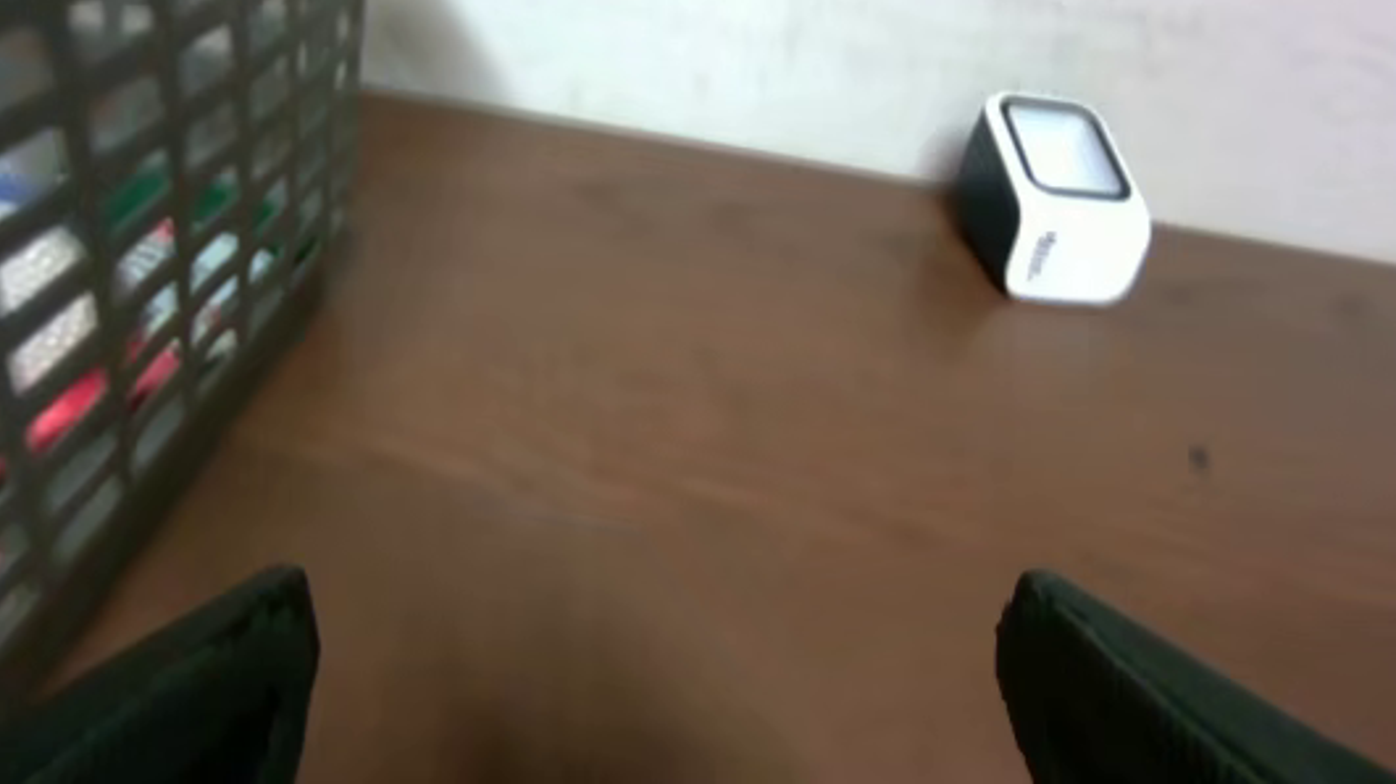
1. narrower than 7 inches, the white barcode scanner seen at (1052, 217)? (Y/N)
Y
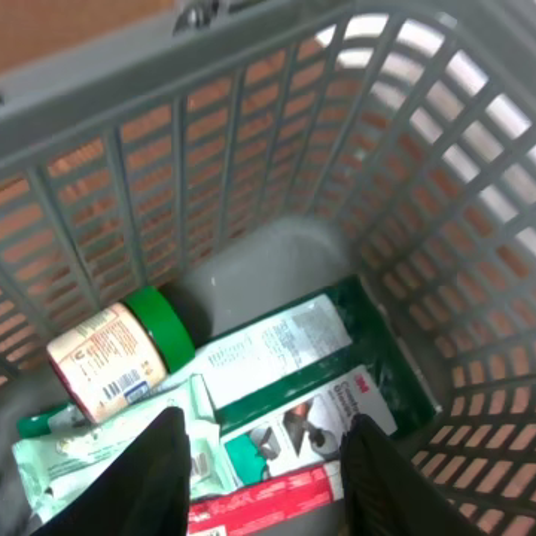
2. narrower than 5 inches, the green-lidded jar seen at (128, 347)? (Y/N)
Y
